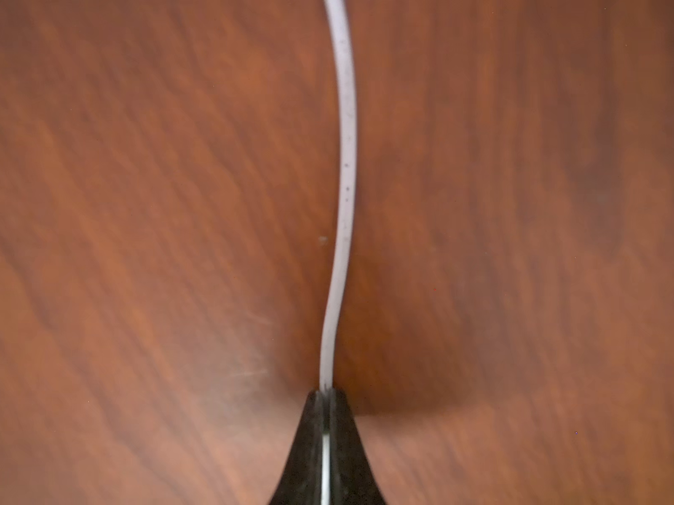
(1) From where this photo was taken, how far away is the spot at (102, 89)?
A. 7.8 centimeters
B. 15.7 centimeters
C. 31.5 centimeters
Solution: A
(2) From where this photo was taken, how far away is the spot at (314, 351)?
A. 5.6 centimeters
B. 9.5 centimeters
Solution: B
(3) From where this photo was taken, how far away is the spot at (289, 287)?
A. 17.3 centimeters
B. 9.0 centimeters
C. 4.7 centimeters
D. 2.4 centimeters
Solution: B
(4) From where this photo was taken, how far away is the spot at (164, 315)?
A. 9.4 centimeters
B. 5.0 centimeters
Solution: A
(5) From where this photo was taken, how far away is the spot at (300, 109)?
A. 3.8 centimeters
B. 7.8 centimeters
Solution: B
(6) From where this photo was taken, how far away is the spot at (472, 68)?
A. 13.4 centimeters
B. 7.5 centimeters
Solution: B
